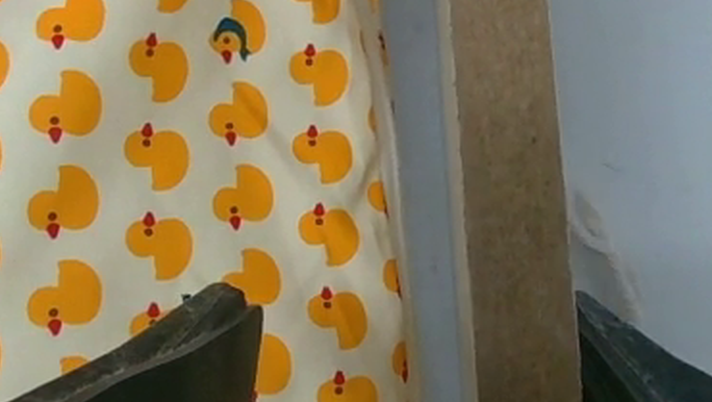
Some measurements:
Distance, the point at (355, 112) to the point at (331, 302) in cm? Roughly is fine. 5cm
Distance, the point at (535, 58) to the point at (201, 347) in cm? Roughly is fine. 6cm
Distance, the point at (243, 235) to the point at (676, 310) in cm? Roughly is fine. 21cm
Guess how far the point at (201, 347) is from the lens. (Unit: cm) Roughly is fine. I'd say 11cm.
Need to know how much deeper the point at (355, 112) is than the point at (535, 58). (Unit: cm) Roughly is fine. I'd say 13cm.
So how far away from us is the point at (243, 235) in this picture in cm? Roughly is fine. That's 21cm.
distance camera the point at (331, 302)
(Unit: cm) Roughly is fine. 22cm from the camera.
